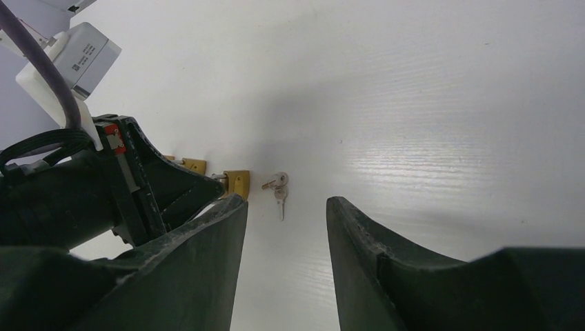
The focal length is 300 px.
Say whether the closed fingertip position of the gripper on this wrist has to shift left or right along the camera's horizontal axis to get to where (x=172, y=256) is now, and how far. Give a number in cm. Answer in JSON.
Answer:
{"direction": "left", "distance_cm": 2.5}

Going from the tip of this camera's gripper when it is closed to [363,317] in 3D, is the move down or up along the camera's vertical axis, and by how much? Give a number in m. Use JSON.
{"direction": "down", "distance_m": 0.024}

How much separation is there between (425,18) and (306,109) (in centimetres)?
12.7

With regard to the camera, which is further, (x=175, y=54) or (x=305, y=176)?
(x=175, y=54)

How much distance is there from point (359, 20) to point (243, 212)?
0.221 meters

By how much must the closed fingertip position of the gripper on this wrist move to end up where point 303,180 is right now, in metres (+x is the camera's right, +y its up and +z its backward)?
(0.015, 0.002, -0.143)

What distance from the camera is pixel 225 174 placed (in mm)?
314

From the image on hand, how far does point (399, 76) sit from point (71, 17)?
0.868 metres

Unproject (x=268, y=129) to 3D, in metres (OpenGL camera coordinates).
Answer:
(-0.024, 0.037, -0.323)

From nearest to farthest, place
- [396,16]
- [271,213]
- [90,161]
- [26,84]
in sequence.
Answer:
1. [26,84]
2. [90,161]
3. [396,16]
4. [271,213]

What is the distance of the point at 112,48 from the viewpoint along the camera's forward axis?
0.599ft

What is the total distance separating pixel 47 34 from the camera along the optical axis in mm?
708

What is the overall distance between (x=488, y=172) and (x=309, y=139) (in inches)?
5.91

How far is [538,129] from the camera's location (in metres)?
0.193

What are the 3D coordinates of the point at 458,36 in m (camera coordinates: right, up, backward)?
(0.128, 0.097, -0.224)

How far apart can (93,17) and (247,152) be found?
1.790ft

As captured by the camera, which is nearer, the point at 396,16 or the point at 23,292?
the point at 23,292

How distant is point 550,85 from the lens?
0.626 feet

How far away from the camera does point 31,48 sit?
14.5 centimetres

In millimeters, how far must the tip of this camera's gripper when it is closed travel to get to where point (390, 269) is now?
92

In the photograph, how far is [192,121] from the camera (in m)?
0.399

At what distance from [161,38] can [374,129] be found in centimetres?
38.0

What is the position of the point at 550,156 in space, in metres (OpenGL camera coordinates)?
(0.167, 0.005, -0.188)

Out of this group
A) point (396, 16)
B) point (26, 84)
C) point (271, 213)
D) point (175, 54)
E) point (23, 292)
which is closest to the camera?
point (23, 292)

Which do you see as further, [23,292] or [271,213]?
[271,213]

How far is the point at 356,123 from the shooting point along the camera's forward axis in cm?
26.6

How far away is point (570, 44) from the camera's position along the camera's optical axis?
0.615 ft
